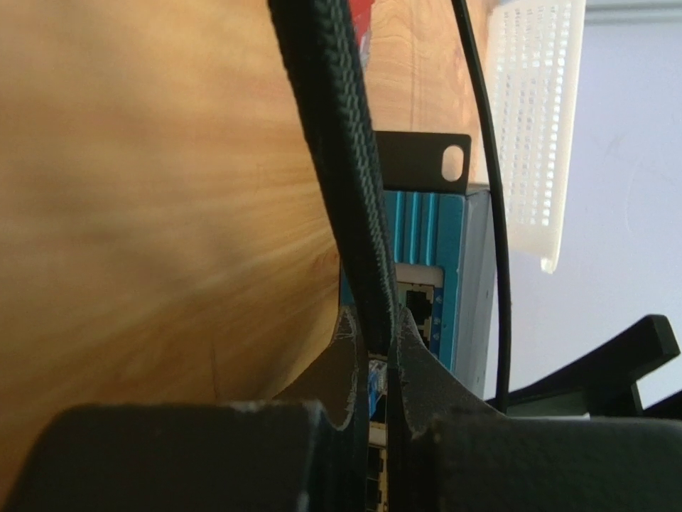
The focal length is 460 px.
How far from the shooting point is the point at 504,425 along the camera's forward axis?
3.1cm

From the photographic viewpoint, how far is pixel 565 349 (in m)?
0.744

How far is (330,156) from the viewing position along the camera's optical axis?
0.062 meters

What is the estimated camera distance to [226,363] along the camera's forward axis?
0.110 metres

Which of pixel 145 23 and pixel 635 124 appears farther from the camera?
pixel 635 124

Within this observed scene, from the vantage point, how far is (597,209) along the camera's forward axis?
714mm

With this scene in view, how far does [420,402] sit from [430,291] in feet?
0.284

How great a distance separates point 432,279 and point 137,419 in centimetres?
13.2

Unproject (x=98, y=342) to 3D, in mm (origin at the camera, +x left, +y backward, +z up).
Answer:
(38, -76, -14)

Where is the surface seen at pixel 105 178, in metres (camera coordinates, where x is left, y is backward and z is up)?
(0.036, -0.075, 0.012)

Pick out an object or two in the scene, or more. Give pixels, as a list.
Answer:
- bluish plug (380, 380)

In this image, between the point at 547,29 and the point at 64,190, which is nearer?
the point at 64,190

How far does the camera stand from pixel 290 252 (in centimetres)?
13.6

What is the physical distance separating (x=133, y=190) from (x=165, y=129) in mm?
13

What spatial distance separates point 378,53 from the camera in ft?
0.637

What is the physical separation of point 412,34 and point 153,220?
209 mm

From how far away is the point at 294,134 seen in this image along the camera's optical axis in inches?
5.19

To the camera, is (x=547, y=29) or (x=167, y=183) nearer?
(x=167, y=183)
